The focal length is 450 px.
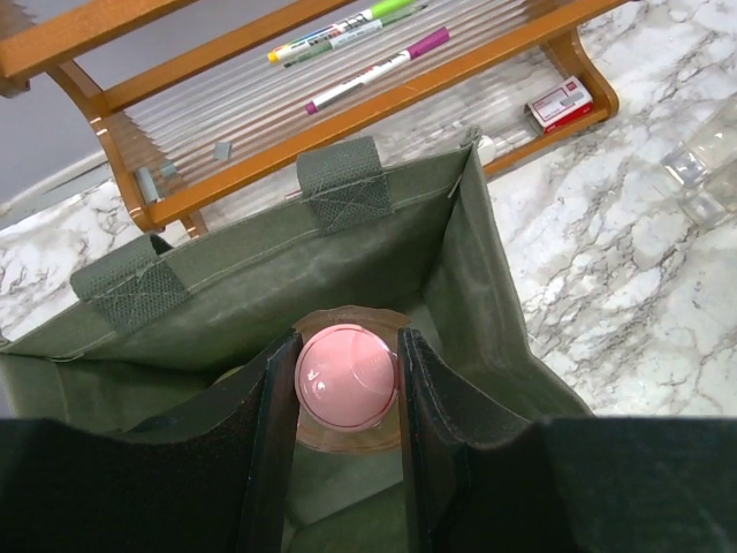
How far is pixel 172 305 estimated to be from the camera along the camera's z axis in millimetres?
226

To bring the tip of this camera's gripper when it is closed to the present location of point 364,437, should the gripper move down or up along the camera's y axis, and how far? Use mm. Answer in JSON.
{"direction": "down", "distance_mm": 30}

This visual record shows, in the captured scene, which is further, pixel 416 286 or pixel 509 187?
pixel 509 187

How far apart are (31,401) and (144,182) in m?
0.219

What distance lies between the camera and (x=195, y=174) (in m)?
0.376

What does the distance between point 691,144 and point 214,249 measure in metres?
0.536

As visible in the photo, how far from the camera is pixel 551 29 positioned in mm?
382

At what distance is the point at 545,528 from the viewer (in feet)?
0.119

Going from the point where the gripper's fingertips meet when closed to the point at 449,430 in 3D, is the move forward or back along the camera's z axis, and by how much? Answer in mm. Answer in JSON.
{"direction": "back", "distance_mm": 81}

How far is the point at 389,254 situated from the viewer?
278mm

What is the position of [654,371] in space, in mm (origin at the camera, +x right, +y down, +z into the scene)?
(290, 92, 460)

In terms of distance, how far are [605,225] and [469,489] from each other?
521 mm

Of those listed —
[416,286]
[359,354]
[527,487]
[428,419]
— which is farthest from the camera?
[416,286]

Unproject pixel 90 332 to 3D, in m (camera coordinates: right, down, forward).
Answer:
(-0.137, 0.024, 0.216)

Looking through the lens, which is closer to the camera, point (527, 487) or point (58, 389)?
point (527, 487)

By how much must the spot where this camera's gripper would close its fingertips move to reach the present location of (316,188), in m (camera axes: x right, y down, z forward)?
(-0.019, -0.062, 0.060)

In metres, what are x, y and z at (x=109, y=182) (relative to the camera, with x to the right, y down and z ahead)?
(-0.328, -0.125, 0.558)

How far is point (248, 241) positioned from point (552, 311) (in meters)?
0.369

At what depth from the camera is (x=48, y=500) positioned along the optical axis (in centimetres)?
3.6

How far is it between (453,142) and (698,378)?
1.198 feet

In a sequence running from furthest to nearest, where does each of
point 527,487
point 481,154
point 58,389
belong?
point 481,154
point 58,389
point 527,487

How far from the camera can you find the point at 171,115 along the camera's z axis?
401mm

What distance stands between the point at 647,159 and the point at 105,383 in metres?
0.575

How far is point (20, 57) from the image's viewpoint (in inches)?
9.66

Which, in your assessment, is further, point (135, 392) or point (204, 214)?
point (204, 214)

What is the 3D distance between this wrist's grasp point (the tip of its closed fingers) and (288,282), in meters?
0.115

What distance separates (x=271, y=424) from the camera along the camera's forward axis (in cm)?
9.8
